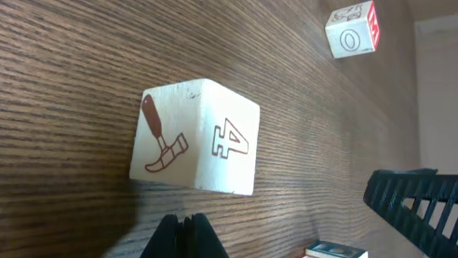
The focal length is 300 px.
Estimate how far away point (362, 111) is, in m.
0.309
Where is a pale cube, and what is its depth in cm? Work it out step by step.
Pixel: (352, 29)
Opposite edges: (347, 6), (358, 54)
Apparent span = √((358 - 347)² + (54 - 6)²) = 49 px
Actual span ≈ 3.8 cm
Distance from the camera = focal length × actual span / apparent span = 300 × 3.8 / 49 = 23.3 cm
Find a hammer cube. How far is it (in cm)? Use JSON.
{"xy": [197, 128], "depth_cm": 8.2}
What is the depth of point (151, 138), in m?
0.094
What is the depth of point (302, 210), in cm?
19.4
